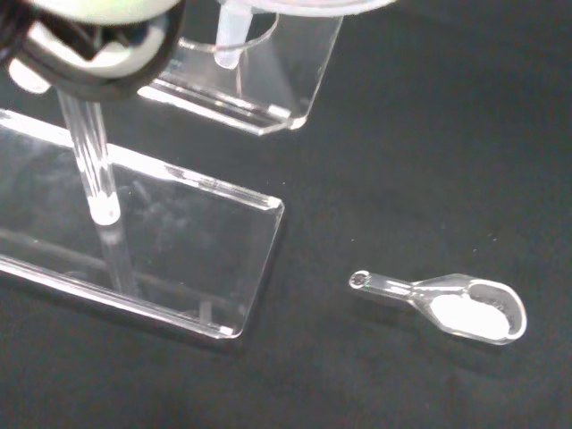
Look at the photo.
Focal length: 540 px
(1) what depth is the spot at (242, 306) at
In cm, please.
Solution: The camera is 31.5 cm from the spot at (242, 306).
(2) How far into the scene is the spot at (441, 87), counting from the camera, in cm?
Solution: 43.4 cm or so.
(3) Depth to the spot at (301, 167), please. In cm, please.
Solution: That's 37.2 cm.
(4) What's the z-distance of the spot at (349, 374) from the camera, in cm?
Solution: 30.7 cm.
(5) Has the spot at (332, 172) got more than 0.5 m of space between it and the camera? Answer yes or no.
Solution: No
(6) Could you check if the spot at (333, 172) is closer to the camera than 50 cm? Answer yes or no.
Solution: Yes
